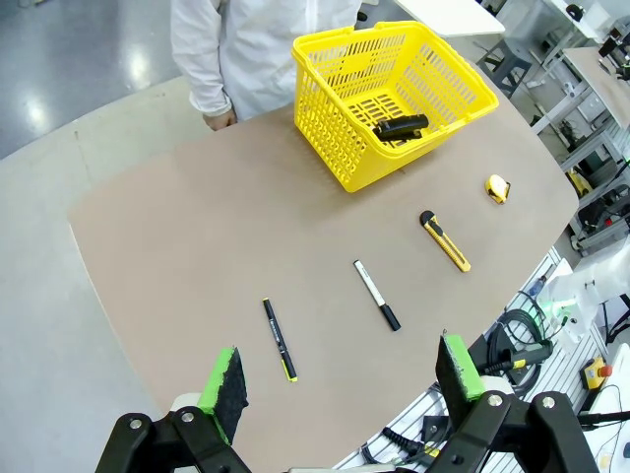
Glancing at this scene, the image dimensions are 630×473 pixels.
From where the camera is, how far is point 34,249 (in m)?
1.195

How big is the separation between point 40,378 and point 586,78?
3104 millimetres

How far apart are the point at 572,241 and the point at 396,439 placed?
220.0 cm

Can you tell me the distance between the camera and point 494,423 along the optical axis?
8.2cm

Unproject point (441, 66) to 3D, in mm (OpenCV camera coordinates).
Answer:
(269, -366, 656)

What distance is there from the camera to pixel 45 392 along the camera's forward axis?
1.008 m

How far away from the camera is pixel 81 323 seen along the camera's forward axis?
115.2cm

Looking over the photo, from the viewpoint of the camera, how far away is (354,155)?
54.5 centimetres

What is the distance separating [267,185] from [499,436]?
1.864 ft

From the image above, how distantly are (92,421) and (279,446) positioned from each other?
1.026 metres

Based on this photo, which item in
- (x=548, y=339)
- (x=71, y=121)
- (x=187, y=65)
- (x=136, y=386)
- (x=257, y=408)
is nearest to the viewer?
(x=257, y=408)

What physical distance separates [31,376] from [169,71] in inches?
66.05

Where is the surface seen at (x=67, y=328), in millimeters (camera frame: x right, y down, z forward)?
(-956, 342, 1127)

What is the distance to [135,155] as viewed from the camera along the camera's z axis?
1486 millimetres

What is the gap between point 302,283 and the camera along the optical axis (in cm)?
56.9

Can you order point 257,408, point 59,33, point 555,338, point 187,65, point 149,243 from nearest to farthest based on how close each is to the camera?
point 257,408, point 149,243, point 187,65, point 555,338, point 59,33

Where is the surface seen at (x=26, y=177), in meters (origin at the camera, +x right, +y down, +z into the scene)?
(-1.373, -0.300, 1.291)

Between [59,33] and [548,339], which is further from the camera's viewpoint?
[59,33]

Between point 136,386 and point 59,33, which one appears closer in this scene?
point 136,386

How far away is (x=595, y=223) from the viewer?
1.888 meters

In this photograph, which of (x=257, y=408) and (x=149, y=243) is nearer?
(x=257, y=408)

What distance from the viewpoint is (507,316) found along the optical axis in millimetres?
819

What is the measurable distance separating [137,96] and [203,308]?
159.1cm
